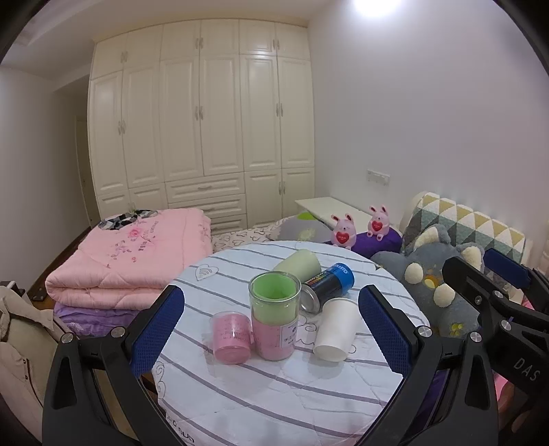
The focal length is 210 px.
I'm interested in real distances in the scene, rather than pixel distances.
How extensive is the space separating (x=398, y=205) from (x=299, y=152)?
122.5 centimetres

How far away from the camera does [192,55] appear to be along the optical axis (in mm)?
1415

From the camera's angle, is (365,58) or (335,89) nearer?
(365,58)

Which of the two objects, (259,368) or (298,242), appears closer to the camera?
(259,368)

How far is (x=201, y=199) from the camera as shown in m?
1.959

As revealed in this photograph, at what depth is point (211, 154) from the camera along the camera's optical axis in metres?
1.851

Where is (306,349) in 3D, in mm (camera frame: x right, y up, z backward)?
(58, -196, -292)

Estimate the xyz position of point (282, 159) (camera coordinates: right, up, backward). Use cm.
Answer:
(13.3, 68.2, -208.1)

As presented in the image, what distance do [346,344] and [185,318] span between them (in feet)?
0.949

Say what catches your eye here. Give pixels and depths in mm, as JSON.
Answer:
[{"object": "small pink jar", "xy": [231, 338], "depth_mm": 262}, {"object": "dark can", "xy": [328, 286], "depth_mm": 363}, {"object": "striped table", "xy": [275, 395], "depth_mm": 217}, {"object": "tall green jar", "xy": [273, 323], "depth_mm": 244}, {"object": "pale green cup", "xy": [299, 264], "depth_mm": 419}, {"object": "white cup", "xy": [335, 329], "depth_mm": 266}]

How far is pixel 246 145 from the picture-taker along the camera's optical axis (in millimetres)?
1923

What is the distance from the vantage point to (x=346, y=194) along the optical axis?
1.776m

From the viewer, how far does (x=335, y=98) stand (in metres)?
1.592

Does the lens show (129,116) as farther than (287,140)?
No

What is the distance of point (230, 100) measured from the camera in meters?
1.712

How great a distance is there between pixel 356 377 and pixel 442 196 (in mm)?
1112

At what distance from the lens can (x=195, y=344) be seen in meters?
0.299

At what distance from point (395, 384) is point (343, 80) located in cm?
196.3
